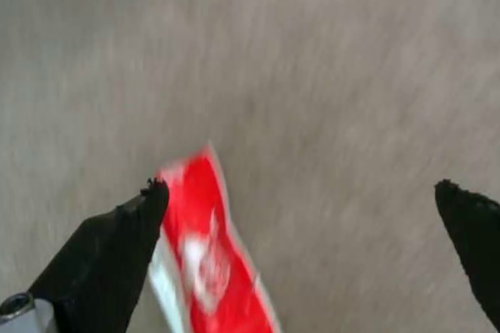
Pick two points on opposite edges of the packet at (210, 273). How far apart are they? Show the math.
Actual size ≈ 8.8 cm
Edge pixels: (155, 295), (250, 259)
Size in pixels = √((250 - 155)² + (295 - 259)²) = 102 px
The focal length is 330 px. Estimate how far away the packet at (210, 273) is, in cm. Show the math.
Distance = focal length × actual size / size in pixels = 330 × 8.8 / 102 = 28.5 cm
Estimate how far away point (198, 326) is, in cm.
25.9
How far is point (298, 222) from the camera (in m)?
0.336
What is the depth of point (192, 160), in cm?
30.8
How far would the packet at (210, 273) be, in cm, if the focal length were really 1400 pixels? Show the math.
Distance = focal length × actual size / size in pixels = 1400 × 8.8 / 102 = 120.8 cm
